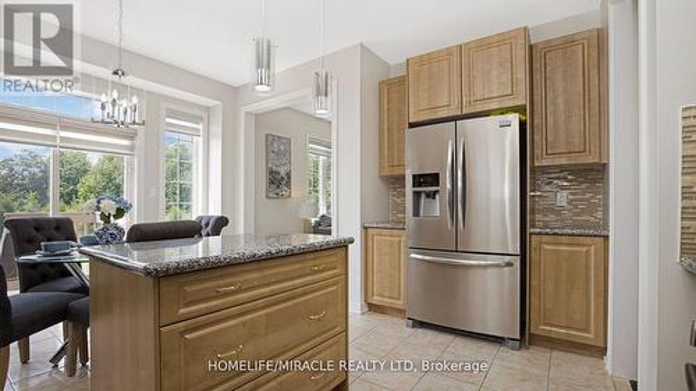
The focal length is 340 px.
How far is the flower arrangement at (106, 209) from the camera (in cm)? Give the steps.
Edge pixels: (86, 207), (132, 207)
Physical size ≈ 33.5 cm
Size in the image = 132 - 86 = 46 px
Depth = focal length * physical size / size in the image = 340 * 33.5 / 46 = 247.6 cm
